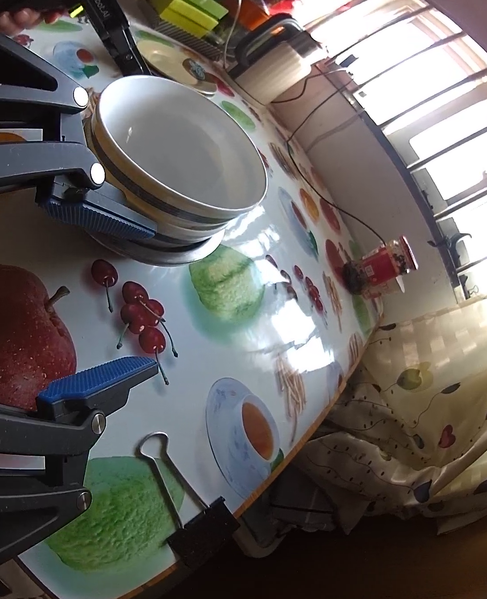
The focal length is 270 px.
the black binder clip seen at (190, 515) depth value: 13.1 cm.
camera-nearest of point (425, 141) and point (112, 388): Point (112, 388).
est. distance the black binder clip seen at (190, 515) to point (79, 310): 14.4 cm.
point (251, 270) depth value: 27.2 cm.
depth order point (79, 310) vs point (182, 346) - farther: Point (182, 346).
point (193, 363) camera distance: 18.1 cm.
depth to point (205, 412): 17.2 cm.
